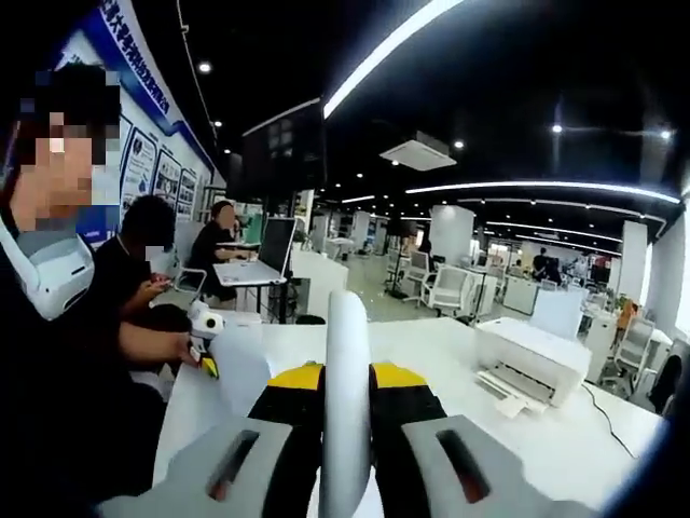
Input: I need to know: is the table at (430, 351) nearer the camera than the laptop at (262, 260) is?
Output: Yes.
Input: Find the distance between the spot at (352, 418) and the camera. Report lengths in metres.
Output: 0.077
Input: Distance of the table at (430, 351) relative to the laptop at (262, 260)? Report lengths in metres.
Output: 0.856
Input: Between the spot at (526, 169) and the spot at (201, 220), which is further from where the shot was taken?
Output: spot at (201, 220)
